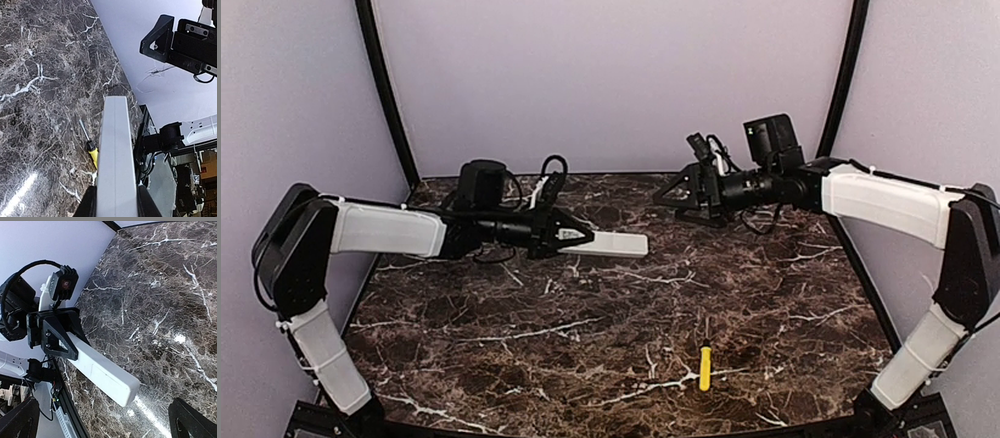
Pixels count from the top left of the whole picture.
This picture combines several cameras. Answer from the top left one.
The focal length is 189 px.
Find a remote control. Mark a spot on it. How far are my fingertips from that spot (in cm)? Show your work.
Where the fingertips would meet: at (117, 193), depth: about 9.2 cm
Remote control: at (115, 164), depth: about 9.7 cm
Forward = object depth - fingertip depth = 9.7 - 9.2 = 0.5 cm
Right of the fingertips: about -0.1 cm
Down from the fingertips: about -1.6 cm
Distance = sqrt(forward^2 + right^2 + down^2) = sqrt(0.5^2 + (-0.1)^2 + (-1.6)^2) = 1.7 cm
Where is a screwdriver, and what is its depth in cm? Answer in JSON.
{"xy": [91, 153], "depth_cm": 35.9}
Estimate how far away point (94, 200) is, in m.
0.078
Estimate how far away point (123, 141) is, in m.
0.114
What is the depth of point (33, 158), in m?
0.245
